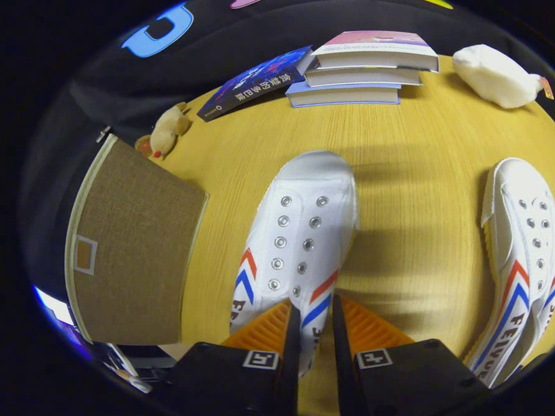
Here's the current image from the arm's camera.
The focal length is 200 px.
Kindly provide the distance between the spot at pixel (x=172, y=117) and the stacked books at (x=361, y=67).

around 51.9 cm

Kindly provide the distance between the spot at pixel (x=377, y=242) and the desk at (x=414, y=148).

around 12.8 cm

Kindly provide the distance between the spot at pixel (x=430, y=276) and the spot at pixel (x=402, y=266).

around 2.7 cm

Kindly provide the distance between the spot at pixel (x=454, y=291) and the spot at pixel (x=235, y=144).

around 37.1 cm

